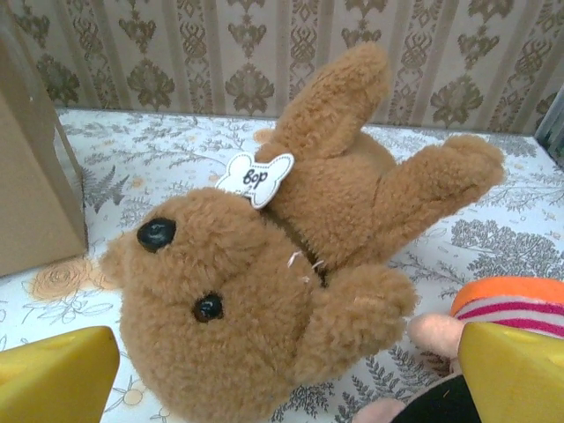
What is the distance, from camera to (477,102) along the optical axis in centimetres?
46.7

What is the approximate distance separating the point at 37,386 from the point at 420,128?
1.708 ft

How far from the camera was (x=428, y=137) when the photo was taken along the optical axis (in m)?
0.439

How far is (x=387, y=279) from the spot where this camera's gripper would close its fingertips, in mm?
55

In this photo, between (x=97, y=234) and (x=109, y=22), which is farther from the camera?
(x=109, y=22)

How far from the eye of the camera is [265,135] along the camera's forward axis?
1.424 ft

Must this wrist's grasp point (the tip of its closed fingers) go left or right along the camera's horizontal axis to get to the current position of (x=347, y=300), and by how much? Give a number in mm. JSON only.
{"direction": "right", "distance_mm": 23}

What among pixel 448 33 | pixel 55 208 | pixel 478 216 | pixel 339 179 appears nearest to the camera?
pixel 339 179

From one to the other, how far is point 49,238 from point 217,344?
0.192 metres

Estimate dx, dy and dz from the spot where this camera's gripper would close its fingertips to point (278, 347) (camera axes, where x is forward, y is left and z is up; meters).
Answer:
(0.061, 0.004, -0.026)

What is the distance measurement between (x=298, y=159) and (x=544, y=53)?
41.7 centimetres

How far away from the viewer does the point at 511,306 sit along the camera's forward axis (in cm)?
18.1

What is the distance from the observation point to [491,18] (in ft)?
1.311

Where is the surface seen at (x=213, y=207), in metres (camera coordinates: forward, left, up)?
(0.162, 0.033, 0.002)

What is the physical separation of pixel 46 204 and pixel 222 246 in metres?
0.171

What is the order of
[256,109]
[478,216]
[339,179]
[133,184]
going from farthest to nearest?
[256,109]
[133,184]
[478,216]
[339,179]

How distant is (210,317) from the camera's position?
0.149 metres

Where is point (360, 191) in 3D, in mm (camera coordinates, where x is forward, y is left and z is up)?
(198, -44, 11)

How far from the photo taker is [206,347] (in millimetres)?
147

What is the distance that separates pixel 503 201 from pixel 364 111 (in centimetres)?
22.6

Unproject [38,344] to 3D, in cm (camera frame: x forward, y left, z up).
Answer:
(8.0, 5.8, -3.1)

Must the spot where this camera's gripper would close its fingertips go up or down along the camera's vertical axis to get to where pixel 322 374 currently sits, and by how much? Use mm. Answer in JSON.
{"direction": "down", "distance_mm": 33}

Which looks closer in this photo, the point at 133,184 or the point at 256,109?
the point at 133,184

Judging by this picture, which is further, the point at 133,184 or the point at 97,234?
the point at 133,184

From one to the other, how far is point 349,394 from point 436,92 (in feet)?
1.338

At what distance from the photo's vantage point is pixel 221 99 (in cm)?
49.3

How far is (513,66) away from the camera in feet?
1.421
